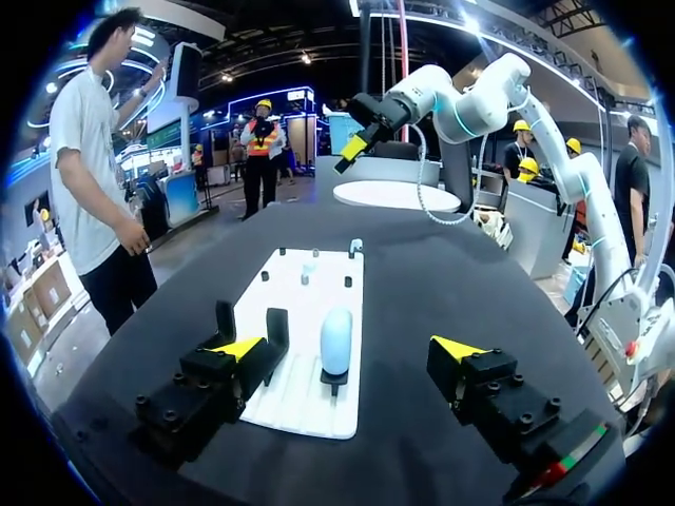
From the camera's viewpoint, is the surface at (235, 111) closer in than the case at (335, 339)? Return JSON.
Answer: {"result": false}
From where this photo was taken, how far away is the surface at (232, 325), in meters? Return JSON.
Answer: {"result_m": 0.195}
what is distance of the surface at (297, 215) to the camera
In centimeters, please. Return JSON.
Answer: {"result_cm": 60.8}
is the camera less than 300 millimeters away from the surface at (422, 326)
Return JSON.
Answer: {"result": true}
